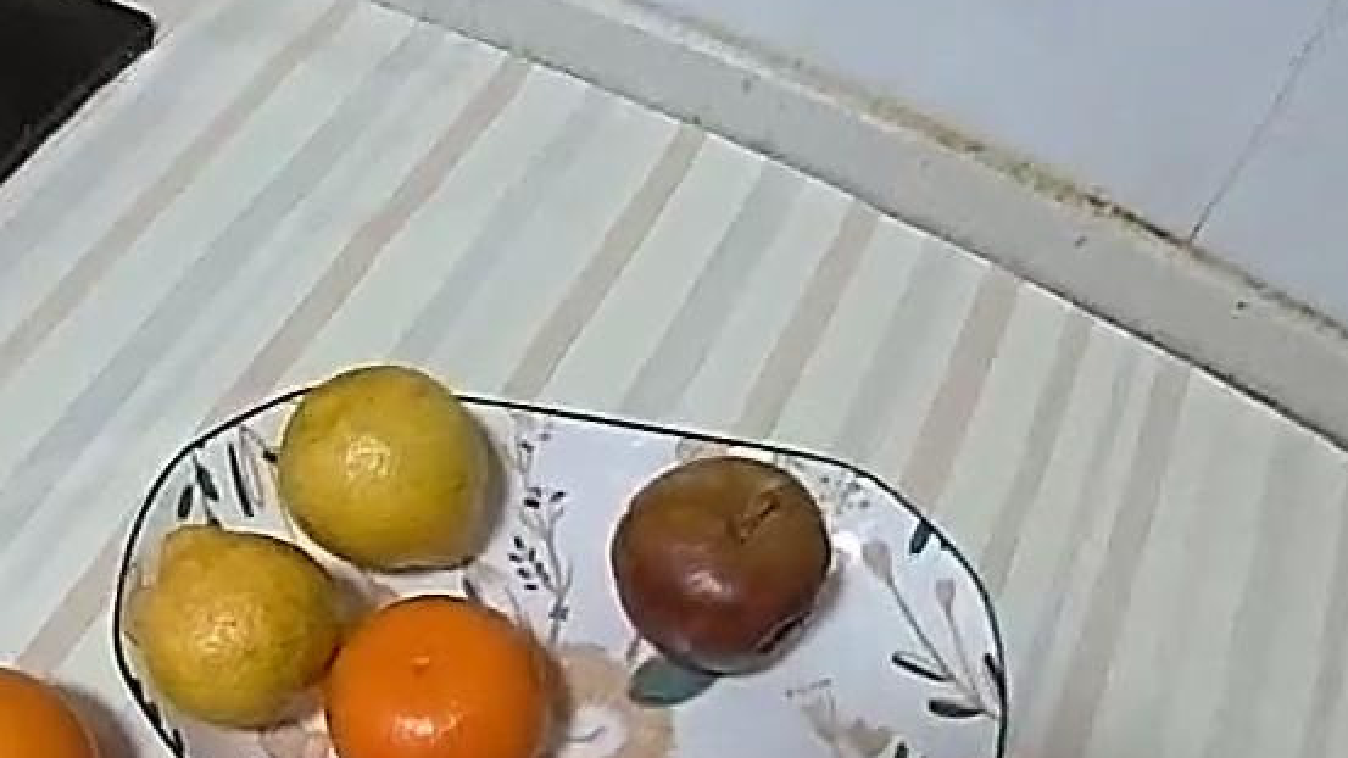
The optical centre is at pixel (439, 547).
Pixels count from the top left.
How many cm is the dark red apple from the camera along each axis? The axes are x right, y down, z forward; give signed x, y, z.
(7.6, -0.3, 43.3)
